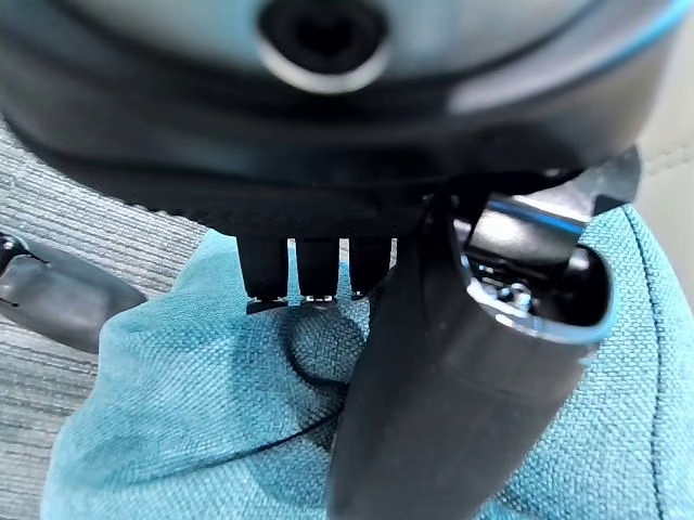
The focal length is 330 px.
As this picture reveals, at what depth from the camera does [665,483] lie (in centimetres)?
7.4

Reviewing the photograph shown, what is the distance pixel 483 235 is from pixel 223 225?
56 millimetres

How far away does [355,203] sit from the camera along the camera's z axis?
2.52 inches

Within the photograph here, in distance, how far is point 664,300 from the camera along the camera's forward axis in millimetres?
92

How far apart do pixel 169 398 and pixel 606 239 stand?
0.454 ft

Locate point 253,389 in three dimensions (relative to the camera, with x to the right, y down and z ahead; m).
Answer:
(-0.030, 0.032, 0.090)

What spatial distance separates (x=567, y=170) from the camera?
2.31 inches

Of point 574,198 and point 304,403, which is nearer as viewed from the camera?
point 574,198

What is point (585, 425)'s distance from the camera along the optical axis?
0.268 feet

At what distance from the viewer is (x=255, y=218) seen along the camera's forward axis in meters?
0.07

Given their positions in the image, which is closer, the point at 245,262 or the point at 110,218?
the point at 245,262

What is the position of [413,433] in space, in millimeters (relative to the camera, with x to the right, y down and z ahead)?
(10, 33, 66)

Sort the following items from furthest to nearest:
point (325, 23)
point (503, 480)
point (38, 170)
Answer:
point (38, 170), point (503, 480), point (325, 23)

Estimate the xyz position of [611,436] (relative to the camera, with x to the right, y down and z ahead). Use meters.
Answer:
(0.060, 0.039, 0.079)

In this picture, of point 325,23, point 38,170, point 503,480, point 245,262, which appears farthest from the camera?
point 38,170

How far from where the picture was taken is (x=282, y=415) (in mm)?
87

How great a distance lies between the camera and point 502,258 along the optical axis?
0.202 ft

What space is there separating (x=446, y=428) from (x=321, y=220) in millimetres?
49

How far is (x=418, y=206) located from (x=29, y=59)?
60mm

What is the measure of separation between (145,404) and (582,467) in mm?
115

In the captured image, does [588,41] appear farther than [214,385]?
No

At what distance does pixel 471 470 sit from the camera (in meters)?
0.07

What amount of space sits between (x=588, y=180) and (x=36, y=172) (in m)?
0.65
